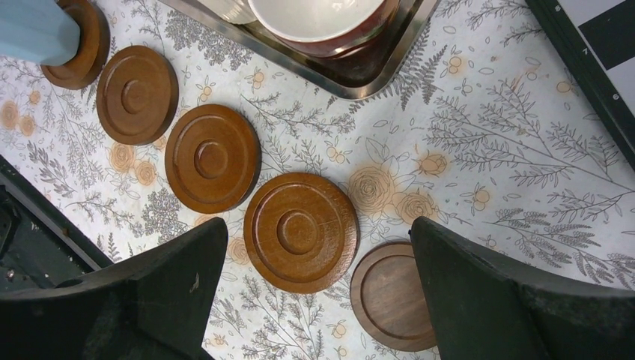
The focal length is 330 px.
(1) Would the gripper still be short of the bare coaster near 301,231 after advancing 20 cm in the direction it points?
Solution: no
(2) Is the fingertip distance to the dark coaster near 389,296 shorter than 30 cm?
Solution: yes
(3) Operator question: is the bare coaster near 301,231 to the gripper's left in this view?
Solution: yes
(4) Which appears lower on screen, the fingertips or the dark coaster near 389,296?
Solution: the dark coaster near 389,296
